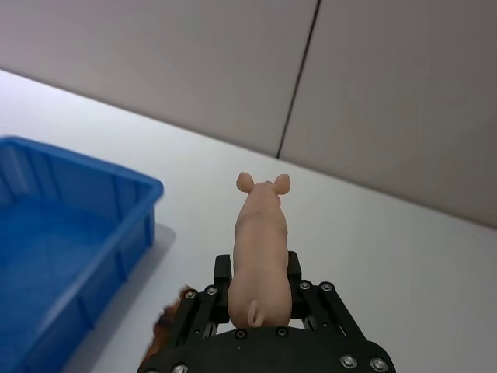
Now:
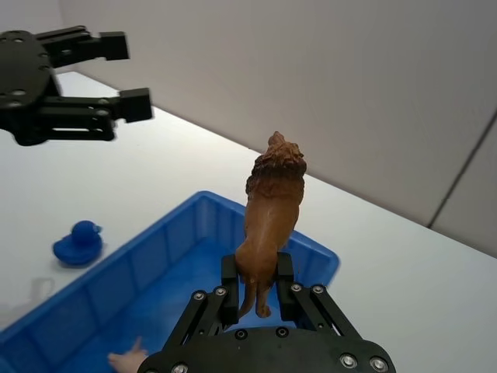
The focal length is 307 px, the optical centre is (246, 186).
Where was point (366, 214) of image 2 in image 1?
[218, 152]
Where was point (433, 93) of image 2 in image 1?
[255, 21]
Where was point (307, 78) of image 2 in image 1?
[138, 13]
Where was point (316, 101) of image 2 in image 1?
[152, 40]
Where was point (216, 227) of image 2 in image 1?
[35, 179]
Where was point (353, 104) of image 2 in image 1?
[188, 40]
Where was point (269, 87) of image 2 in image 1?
[100, 27]
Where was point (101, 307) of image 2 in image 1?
out of view
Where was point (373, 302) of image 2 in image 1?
[217, 228]
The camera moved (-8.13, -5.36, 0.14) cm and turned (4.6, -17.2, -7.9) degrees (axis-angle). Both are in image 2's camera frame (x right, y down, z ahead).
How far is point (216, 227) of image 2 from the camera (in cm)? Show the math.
In image 1: (35, 179)
Lens distortion: small
With the camera's turn undone = (35, 179) rotated by (-4.6, 17.2, 7.9) degrees = (151, 184)
Disparity in x = 151 - 216 = -65 px
Pixels from centre = 151 - 246 = -95 px
Depth = (focal length * move right - pixels from centre * move ahead) / disparity = (307 * (-8.13) - (-95) * 0.14) / (-65) = (-2495.91 - (-13.3)) / (-65) = -2482.61 / (-65) = 38.2 cm
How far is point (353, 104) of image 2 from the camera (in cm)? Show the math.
In image 1: (188, 40)
Lens distortion: small
With the camera's turn undone = (188, 40) rotated by (-4.6, 17.2, 7.9) degrees = (299, 69)
Disparity in x = 299 - 353 = -54 px
Pixels from centre = 299 - 246 = 53 px
Depth = (focal length * move right - pixels from centre * move ahead) / disparity = (307 * (-8.13) - 53 * 0.14) / (-54) = (-2495.91 - 7.42) / (-54) = -2503.33 / (-54) = 46.4 cm
